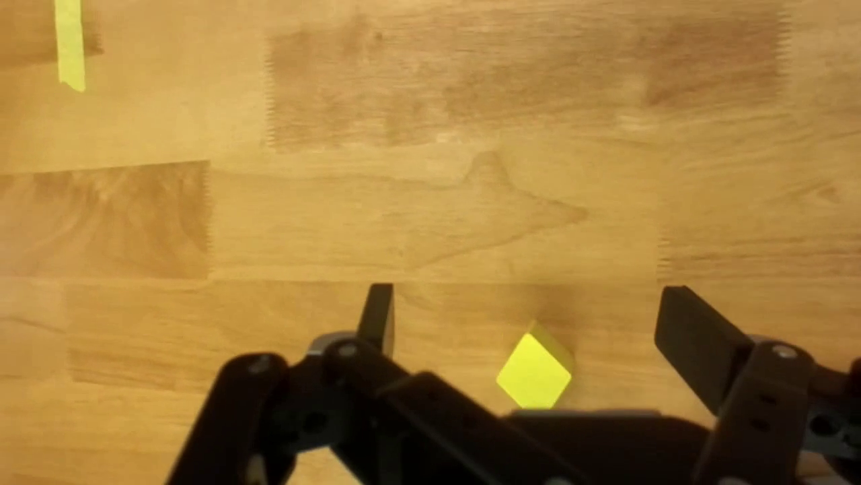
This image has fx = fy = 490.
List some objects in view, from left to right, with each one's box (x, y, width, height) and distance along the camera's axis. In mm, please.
yellow tape strip: [54, 0, 31, 92], 349 mm
yellow cube: [496, 323, 77, 85], 228 mm

